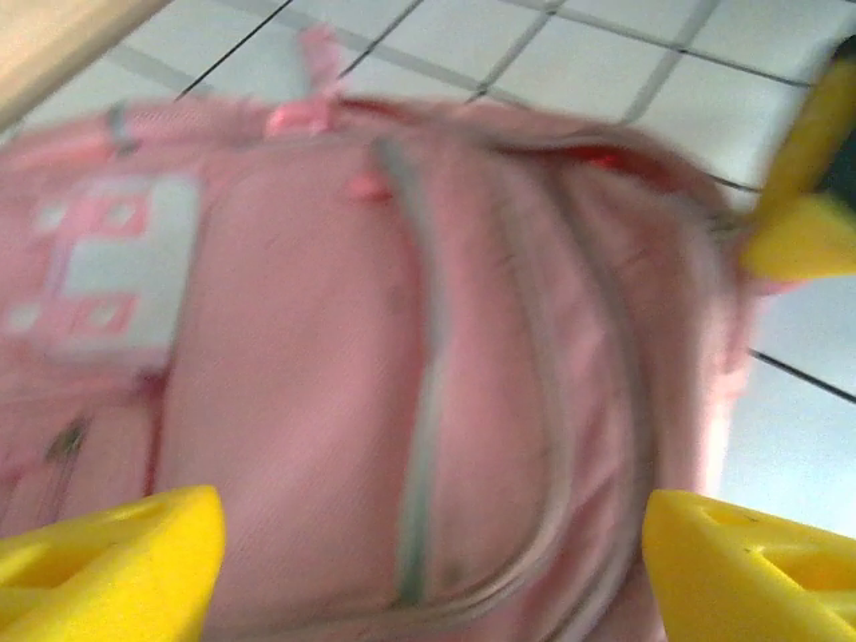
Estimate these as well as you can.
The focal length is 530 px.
depth of the pink fabric seen at (403, 335):
22cm
the pink fabric seen at (403, 335) side-to-side offset:
left 1cm
